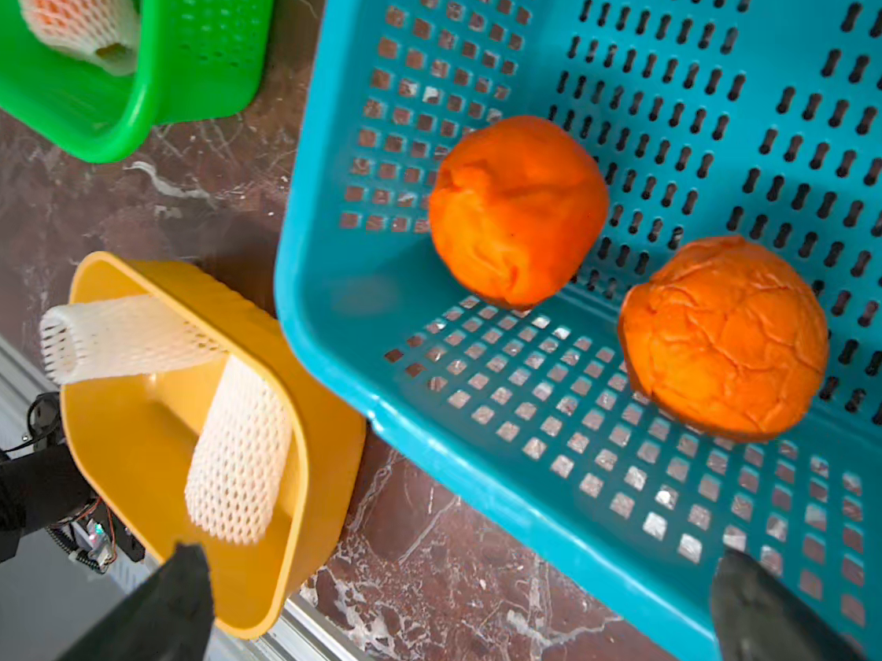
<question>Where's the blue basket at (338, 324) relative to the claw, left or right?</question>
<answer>Left</answer>
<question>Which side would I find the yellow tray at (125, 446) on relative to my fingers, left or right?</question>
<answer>Left</answer>
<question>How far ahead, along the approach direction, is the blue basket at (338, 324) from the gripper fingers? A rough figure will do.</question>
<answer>12 cm</answer>
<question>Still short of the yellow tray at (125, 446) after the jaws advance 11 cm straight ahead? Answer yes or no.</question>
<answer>Yes</answer>
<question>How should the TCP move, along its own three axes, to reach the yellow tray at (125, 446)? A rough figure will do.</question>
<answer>26 cm to the left, 21 cm down, 24 cm forward</answer>
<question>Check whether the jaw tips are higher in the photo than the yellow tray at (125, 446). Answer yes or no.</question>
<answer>No</answer>
